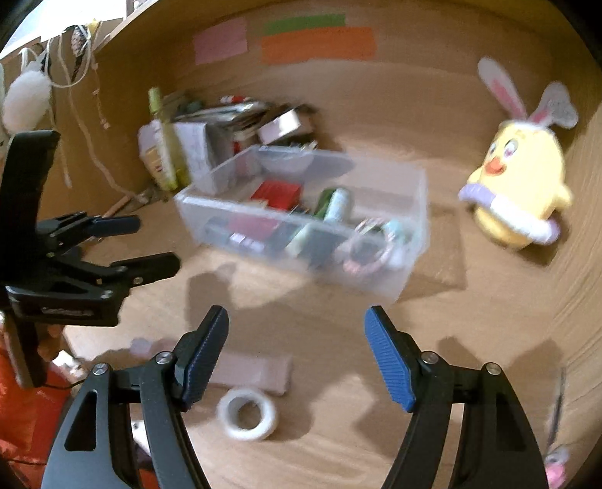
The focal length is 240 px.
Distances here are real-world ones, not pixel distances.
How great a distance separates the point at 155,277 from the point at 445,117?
1.414 ft

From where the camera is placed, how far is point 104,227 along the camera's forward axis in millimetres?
165

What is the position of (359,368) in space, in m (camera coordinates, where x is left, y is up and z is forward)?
(-0.047, -0.097, 0.165)

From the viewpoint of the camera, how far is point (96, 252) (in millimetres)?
301

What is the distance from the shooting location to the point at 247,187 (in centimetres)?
34.8

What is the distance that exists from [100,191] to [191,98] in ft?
0.982

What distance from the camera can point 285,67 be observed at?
0.343 m

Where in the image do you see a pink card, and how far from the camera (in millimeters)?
(257,369), 162 millimeters

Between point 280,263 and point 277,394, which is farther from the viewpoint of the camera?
point 280,263

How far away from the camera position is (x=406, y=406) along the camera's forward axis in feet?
0.189

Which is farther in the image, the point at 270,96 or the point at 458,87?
the point at 270,96

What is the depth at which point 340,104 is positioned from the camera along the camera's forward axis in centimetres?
35.7

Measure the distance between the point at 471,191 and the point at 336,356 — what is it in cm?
25.6

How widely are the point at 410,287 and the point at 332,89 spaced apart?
339mm

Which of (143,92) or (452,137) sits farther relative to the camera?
(143,92)

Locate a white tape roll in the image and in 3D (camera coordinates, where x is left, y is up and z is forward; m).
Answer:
[248, 414], at (0.038, -0.125, 0.140)

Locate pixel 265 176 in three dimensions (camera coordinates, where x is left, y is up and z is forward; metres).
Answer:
(0.057, 0.111, 0.371)

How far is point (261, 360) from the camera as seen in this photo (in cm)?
17.0

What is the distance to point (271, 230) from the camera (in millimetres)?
214

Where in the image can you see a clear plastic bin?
(382, 272)
